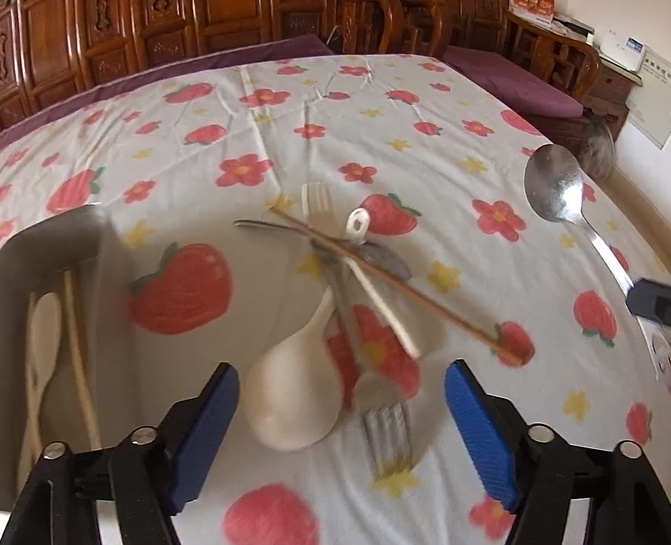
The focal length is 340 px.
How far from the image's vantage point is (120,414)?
139 mm

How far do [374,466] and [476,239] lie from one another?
0.194m

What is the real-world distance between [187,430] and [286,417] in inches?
3.74

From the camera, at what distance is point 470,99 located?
0.465 meters

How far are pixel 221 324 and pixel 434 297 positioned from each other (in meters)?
0.144

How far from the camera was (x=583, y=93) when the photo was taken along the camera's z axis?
871 millimetres

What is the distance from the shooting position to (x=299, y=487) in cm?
15.2

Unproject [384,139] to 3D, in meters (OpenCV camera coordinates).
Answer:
(0.054, -0.148, 0.357)

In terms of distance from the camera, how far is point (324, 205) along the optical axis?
27.7 centimetres

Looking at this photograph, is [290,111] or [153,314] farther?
[290,111]

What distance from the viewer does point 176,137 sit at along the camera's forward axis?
355 mm

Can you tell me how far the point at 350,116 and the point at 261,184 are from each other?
16.8 centimetres

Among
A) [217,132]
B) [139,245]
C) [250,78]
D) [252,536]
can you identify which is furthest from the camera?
[250,78]

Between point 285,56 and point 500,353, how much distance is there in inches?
39.06

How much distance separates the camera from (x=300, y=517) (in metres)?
0.141

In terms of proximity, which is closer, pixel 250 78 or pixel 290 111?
pixel 290 111

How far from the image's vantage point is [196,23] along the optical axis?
863 mm

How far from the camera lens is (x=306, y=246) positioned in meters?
0.253

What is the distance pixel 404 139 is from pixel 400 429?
0.999 feet

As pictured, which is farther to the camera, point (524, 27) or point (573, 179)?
point (524, 27)

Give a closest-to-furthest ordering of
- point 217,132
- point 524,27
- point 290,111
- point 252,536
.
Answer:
point 252,536, point 217,132, point 290,111, point 524,27

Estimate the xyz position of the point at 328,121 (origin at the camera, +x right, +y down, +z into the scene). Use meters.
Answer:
(-0.009, -0.179, 0.377)

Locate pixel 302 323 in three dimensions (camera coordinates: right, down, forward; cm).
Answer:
(-2.1, 3.2, 21.3)
